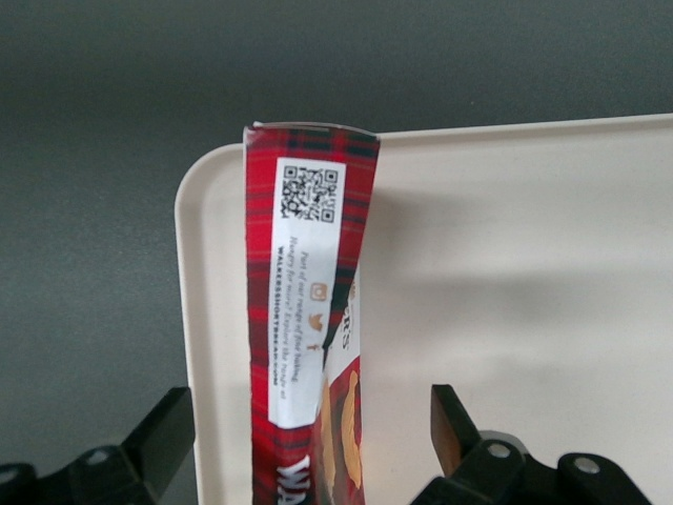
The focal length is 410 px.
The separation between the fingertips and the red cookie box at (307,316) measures 73 mm.
